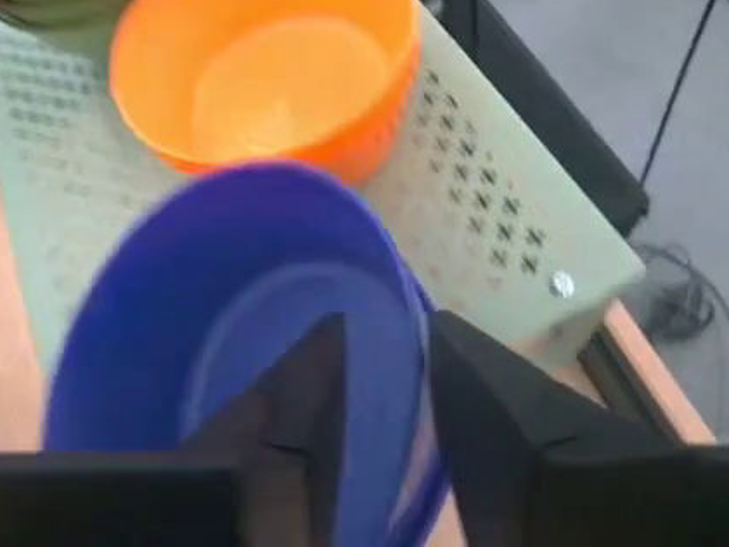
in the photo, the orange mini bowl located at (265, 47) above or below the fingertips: above
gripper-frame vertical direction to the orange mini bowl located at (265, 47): up
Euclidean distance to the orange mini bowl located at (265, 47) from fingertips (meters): 0.19
